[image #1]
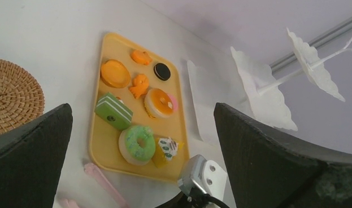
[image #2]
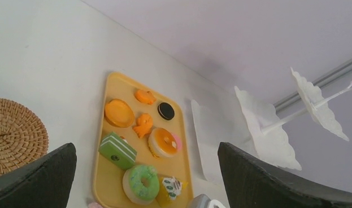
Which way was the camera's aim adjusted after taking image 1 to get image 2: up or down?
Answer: up
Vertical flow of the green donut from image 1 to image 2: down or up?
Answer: down
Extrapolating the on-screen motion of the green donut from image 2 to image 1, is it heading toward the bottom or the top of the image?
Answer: the top
